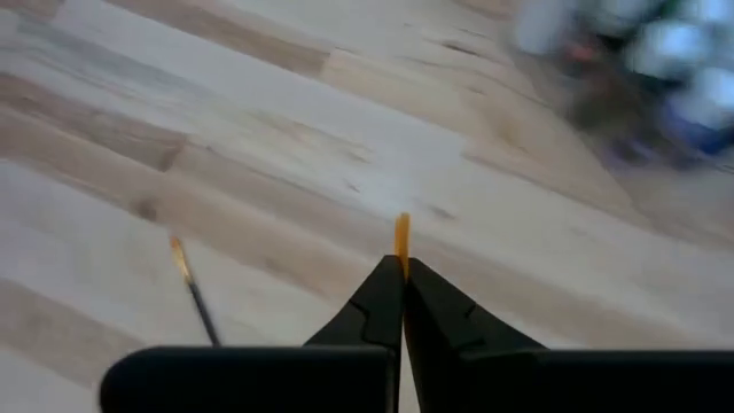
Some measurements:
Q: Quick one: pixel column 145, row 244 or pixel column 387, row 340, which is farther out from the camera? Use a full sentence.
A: In terms of distance to the camera, between pixel column 387, row 340 and pixel column 145, row 244 the larger belongs to pixel column 145, row 244.
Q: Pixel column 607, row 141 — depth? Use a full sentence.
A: Looking through the camera, pixel column 607, row 141 is about 0.302 m away.
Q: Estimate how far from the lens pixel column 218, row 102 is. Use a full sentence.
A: The photo places pixel column 218, row 102 at a depth of 0.338 m.
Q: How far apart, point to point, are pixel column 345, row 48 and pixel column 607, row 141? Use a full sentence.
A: The segment joining pixel column 345, row 48 and pixel column 607, row 141 has a length of 0.240 m.
